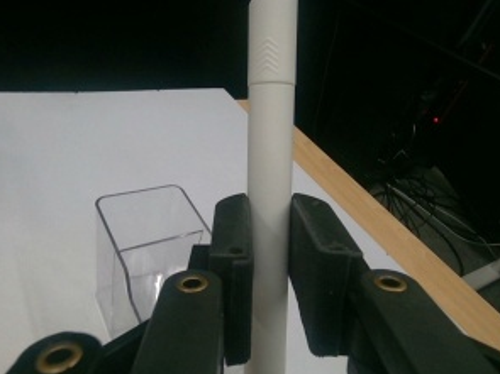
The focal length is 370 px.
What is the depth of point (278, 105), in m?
0.093
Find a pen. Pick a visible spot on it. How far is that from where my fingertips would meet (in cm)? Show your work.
Where the fingertips would meet: pixel (259, 222), depth ~ 11.2 cm
Pen: pixel (270, 168), depth ~ 9.5 cm
Forward = object depth - fingertip depth = 9.5 - 11.2 = -1.7 cm
Right of the fingertips ~ 0.2 cm
Down from the fingertips ~ -1.5 cm
Straight-line distance = sqrt(forward**2 + right**2 + down**2) = sqrt((-1.7)**2 + 0.2**2 + (-1.5)**2) = 2.3 cm
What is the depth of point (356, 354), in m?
0.071
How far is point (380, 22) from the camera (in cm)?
120.7
